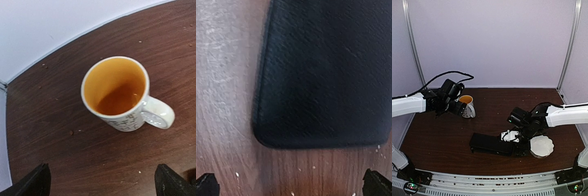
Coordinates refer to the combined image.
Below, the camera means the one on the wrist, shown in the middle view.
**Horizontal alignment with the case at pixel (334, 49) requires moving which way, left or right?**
Right, judging by the image.

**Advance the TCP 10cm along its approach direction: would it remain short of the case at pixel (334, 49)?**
No

